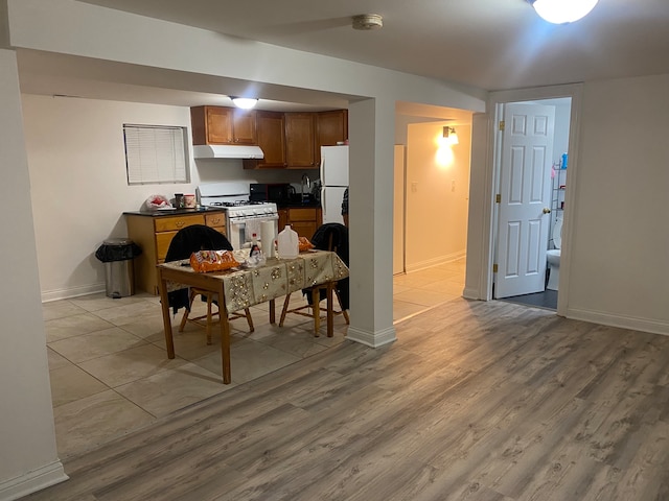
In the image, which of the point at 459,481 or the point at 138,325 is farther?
the point at 138,325

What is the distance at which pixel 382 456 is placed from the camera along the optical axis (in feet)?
8.11

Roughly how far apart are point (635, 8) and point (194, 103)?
4.78 meters

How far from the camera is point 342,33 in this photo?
8.83ft

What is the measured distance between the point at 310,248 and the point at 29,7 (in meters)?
2.51

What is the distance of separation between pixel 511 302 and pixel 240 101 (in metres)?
3.43

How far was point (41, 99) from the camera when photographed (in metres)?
5.13

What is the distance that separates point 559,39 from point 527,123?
2.30 metres

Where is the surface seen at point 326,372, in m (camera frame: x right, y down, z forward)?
(-0.05, 0.85, 3.47)

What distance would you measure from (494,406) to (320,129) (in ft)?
16.0

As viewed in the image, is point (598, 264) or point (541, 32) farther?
point (598, 264)

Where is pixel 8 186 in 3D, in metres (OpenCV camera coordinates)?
(-1.32, -0.26, 2.02)

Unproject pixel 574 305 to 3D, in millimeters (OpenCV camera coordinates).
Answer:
(2213, 506, 4598)

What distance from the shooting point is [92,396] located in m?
3.14

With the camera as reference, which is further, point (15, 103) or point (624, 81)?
point (624, 81)

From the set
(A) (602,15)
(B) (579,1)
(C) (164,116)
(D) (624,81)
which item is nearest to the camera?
(B) (579,1)

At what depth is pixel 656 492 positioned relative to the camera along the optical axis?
7.16ft

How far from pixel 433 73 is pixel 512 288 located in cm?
254

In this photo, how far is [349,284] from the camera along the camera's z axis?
4.10m

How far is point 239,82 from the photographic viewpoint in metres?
2.88

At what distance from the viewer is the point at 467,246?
17.3 feet

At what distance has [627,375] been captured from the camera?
3369mm

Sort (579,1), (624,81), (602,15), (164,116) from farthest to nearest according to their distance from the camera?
1. (164,116)
2. (624,81)
3. (602,15)
4. (579,1)
